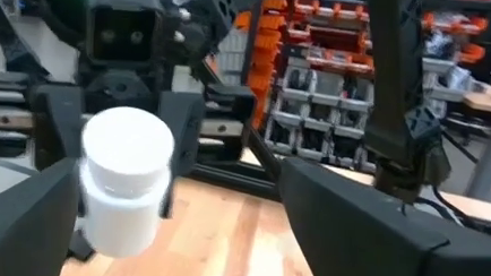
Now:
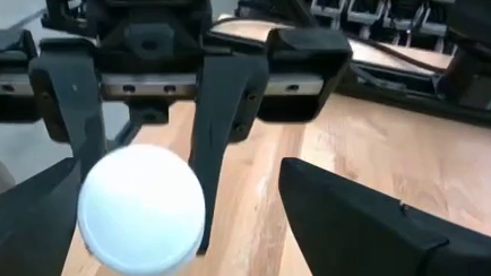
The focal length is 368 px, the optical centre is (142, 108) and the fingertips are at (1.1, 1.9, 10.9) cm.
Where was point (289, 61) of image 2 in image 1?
[218, 111]
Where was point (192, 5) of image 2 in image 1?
[149, 67]
